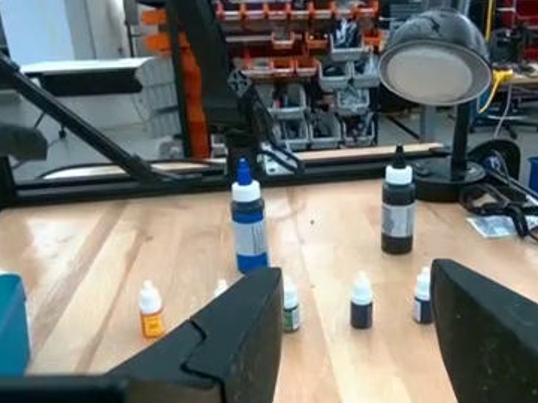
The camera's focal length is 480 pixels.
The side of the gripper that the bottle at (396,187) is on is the right.
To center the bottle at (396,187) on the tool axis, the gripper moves 8 centimeters to the right and 12 centimeters down.
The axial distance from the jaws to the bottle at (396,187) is 39 centimeters.
